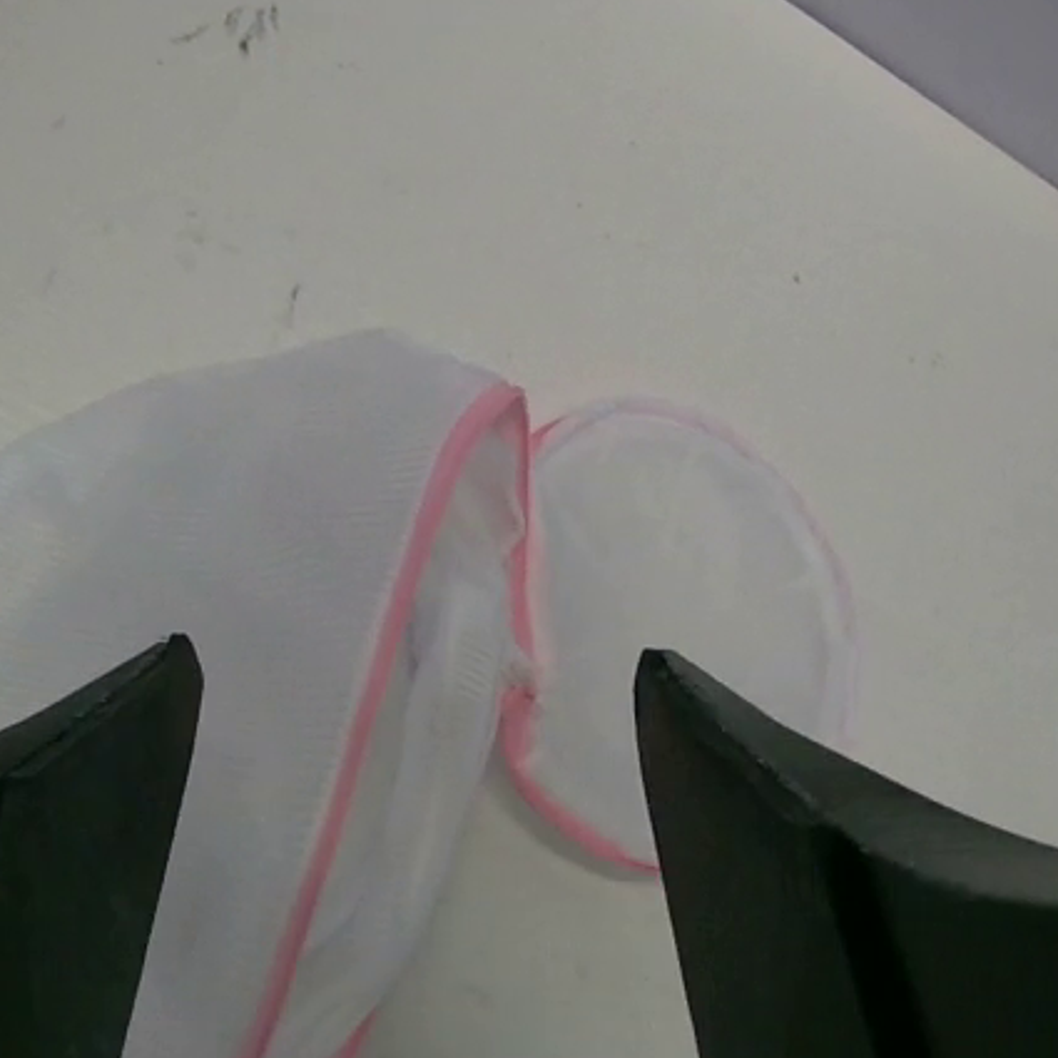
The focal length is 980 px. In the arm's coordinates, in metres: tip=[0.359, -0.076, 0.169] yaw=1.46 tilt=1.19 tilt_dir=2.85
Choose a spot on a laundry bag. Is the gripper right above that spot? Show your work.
Laundry bag: pixel (158, 593)
Going straight down, the gripper lands at: (281, 717)
Offset right in the picture ≈ -0.023 m
Offset up in the picture ≈ 0.041 m
Picture right, in the arm's axes = (cos(yaw), sin(yaw)) = (cos(1.46), sin(1.46)) = (0.111, 0.994)
Picture up, in the arm's axes = (-sin(yaw), cos(yaw)) = (-0.994, 0.111)
Move = offset right × picture right + offset up × picture up = -0.023 × (0.111, 0.994) + 0.041 × (-0.994, 0.111) = (-0.043, -0.018) m
New position = tip + move = (0.359, -0.076) + (-0.043, -0.018) = (0.316, -0.094) m
Distance to move = √((-0.043)² + (-0.018)²) = 0.047 m
Lined up (within 0.02 m)? 0.047 ≥ 0.02, so no
